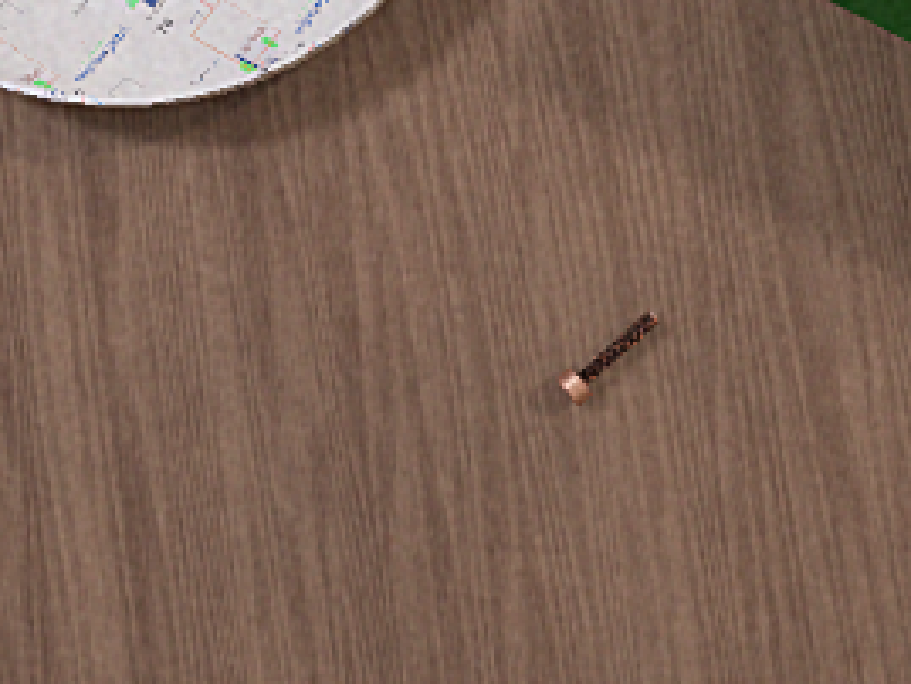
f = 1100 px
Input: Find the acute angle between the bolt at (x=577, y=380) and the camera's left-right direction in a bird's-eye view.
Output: roughly 41°
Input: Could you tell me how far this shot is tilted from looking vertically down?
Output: roughly 5°
